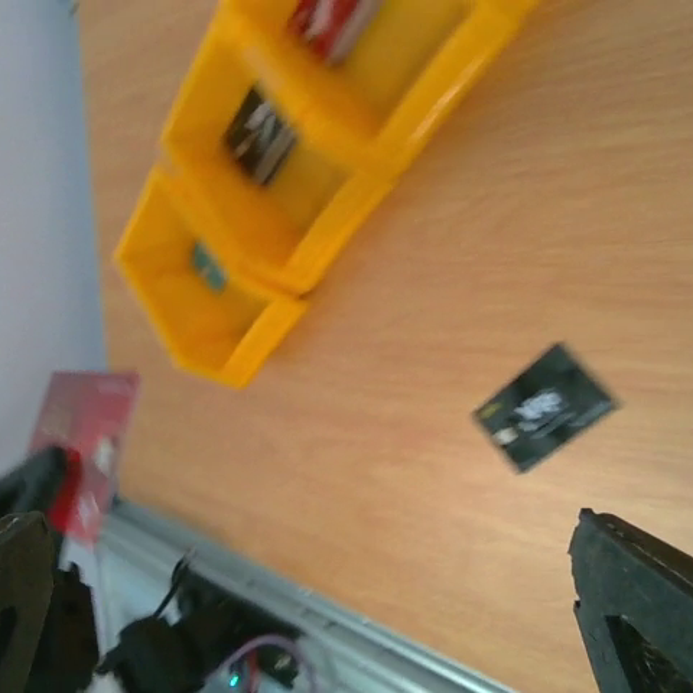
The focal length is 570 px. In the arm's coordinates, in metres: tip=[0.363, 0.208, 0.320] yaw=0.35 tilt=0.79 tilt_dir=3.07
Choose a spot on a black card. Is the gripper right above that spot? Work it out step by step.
Black card: pixel (556, 400)
Spot straight below the gripper: (679, 342)
Error right in the picture ≈ -0.065 m
Error up in the picture ≈ -0.045 m
Picture right, in the arm's axes = (cos(yaw), sin(yaw)) = (cos(0.35), sin(0.35)) = (0.939, 0.343)
Picture up, in the arm's axes = (-sin(yaw), cos(yaw)) = (-0.343, 0.939)
Move = error right · picture right + error up · picture up = -0.065 · (0.939, 0.343) + (-0.045) · (-0.343, 0.939) = (-0.046, -0.065) m
Goal = tip + move = (0.363, 0.208) + (-0.046, -0.065) = (0.317, 0.143) m
Length of the move = √((-0.046)² + (-0.065)²) = 0.080 m
Lined up (within 0.02 m)? 0.080 ≥ 0.02, so no
